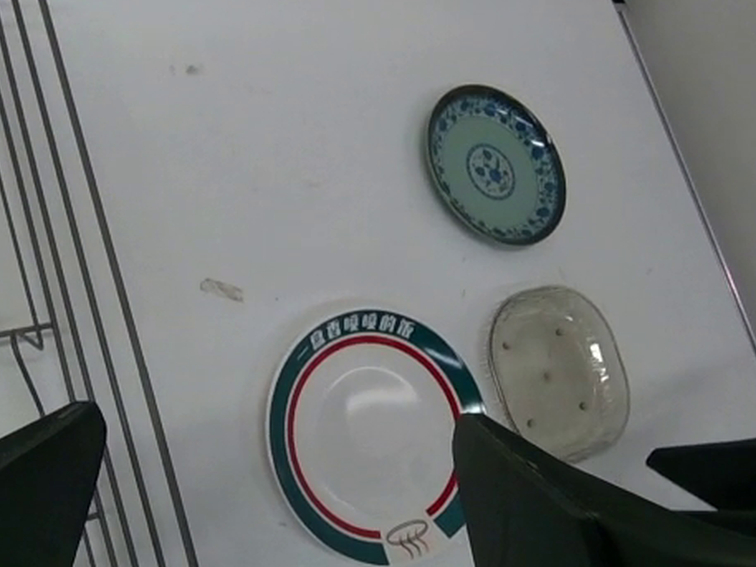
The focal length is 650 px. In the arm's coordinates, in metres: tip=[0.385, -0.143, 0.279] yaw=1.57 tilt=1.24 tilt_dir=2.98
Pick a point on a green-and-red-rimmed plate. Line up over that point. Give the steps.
Green-and-red-rimmed plate: at (369, 395)
Where the gripper would land: (104, 503)
Offset right in the picture ~ 0.176 m
Offset up in the picture ~ 0.083 m
Picture right, in the arm's axes = (cos(yaw), sin(yaw)) = (cos(1.57), sin(1.57)) = (0.001, 1.000)
Picture up, in the arm's axes = (-sin(yaw), cos(yaw)) = (-1.000, 0.001)
Move = offset right * picture right + offset up * picture up = 0.176 * (0.001, 1.000) + 0.083 * (-1.000, 0.001) = (-0.083, 0.176) m
Target = tip + move = (0.385, -0.143) + (-0.083, 0.176) = (0.302, 0.033) m
Length of the move = sqrt((-0.083)**2 + 0.176**2) = 0.195 m
Already lined up (within 0.02 m)? 0.195 >= 0.02, so no
